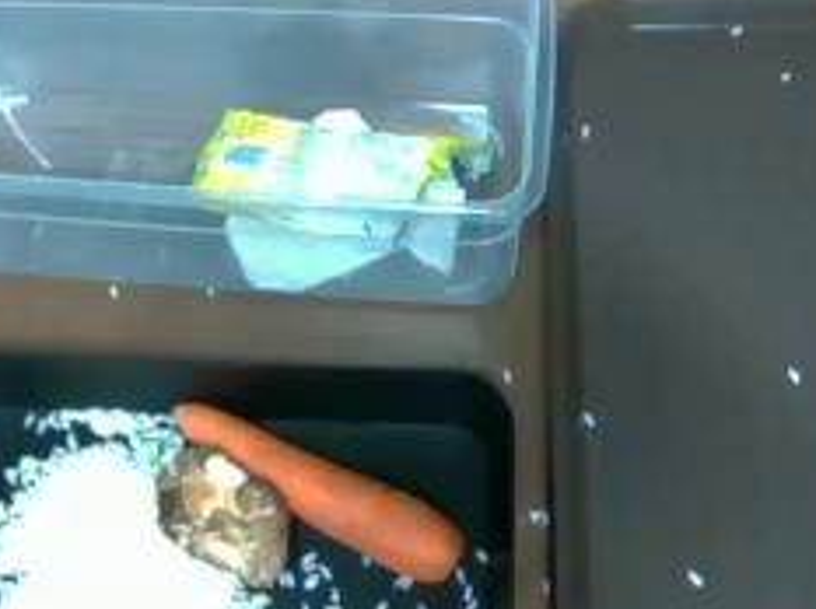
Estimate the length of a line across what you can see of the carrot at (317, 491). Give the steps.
Physical size ≈ 13.2 cm
Endpoints: (179, 422), (458, 561)
Size in pixels = √((458 − 179)² + (561 − 422)²) = 312 px
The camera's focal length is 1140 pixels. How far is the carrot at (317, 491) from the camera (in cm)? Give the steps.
Depth = focal length × physical size / size in pixels = 1140 × 13.2 / 312 = 48.2 cm
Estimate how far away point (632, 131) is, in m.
0.561
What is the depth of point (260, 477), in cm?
47.0
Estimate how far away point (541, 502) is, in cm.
47.2
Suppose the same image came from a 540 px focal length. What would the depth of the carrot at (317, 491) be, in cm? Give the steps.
Depth = focal length × physical size / size in pixels = 540 × 13.2 / 312 = 22.8 cm
